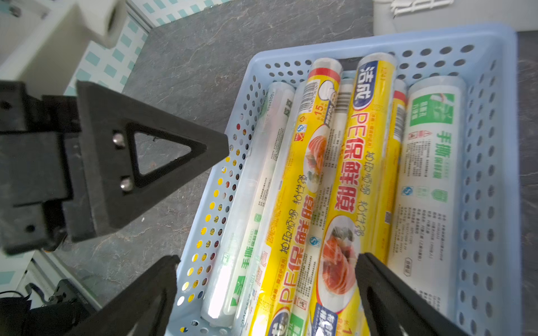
(1) gripper-frame offset to the basket at 473,51 (inches)? Roughly is fine. Digits only. Positive means right and up and forward.
Solution: [7, 4, 5]
(2) lateral delta fingertips to the green label at 432,109
In inches, please. Roughly is fine. Digits only. Use signs: + is right.
Solution: 6
(3) How far forward until the jaws are level with the green label at 432,109 (inches)? Roughly is fine. Digits only.
Solution: 5
